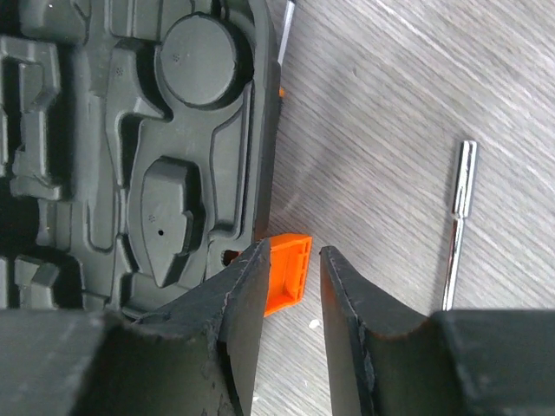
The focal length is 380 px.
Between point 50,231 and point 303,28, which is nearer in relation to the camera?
point 303,28

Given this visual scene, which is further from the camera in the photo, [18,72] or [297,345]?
[297,345]

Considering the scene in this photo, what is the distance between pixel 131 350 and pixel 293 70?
161 mm

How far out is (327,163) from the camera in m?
0.184

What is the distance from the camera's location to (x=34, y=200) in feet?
0.637

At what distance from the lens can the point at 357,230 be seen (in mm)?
187

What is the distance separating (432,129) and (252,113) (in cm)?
8.5

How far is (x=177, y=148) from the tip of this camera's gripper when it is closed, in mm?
65

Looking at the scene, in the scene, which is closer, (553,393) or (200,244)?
(553,393)

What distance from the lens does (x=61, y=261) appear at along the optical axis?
19.2cm

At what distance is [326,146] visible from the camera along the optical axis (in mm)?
183

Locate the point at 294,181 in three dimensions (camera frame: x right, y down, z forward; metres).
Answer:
(0.009, -0.013, 0.189)

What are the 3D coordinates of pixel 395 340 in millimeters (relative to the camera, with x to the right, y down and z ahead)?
(13, 15, 41)

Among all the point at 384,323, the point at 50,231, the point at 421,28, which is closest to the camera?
the point at 384,323

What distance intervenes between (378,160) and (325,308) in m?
0.088

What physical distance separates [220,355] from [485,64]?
0.536ft

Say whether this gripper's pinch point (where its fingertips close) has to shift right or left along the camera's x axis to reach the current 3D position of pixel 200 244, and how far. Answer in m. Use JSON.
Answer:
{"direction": "left", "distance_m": 0.039}

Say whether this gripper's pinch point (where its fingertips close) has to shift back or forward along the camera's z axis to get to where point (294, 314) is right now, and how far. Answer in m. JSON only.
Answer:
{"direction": "forward", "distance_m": 0.054}

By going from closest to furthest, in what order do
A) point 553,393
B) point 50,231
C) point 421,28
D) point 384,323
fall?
point 553,393
point 384,323
point 421,28
point 50,231

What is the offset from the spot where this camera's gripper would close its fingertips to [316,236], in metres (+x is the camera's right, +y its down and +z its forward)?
(0.016, -0.003, 0.043)

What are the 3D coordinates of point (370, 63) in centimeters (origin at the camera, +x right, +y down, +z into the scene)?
(4.3, -6.7, 17.1)

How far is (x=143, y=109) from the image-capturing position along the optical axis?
15.8 centimetres

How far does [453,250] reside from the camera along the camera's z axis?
0.587 feet

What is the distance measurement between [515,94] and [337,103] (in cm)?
7.9

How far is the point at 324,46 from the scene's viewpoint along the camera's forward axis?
17.4 centimetres

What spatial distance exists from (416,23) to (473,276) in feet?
0.401

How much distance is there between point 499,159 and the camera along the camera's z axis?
6.58 inches
